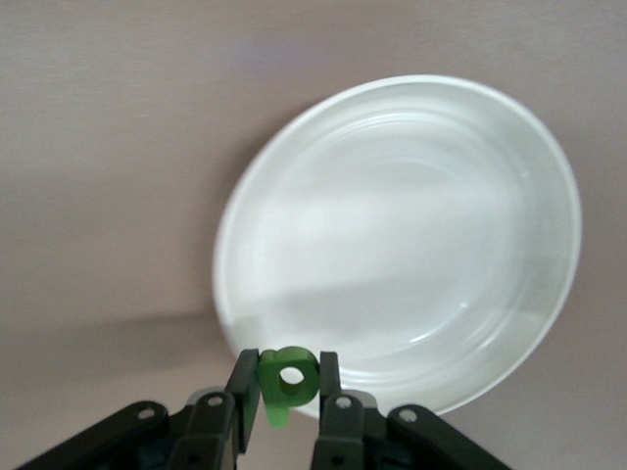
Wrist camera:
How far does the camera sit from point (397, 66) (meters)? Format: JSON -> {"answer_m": 0.190}
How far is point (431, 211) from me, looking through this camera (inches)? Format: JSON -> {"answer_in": 8.3}
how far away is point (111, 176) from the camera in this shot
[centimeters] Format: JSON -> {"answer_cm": 18.7}
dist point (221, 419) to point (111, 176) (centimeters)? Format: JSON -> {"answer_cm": 13.7}
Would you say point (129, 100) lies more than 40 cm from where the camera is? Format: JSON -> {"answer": false}
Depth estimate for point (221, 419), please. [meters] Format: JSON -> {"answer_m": 0.107}
